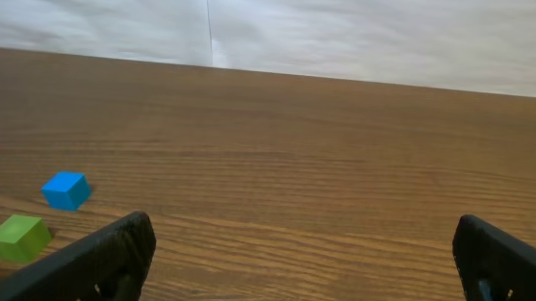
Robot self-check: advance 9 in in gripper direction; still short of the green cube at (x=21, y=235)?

Nope

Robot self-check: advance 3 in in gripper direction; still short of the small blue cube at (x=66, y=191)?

Yep

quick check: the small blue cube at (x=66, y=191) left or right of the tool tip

Left

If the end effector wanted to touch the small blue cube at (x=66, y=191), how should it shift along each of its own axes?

Left by 9.0 in, down by 4.6 in, forward by 6.3 in

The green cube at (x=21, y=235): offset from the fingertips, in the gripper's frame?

Left by 9.1 in, down by 4.7 in, forward by 4.3 in

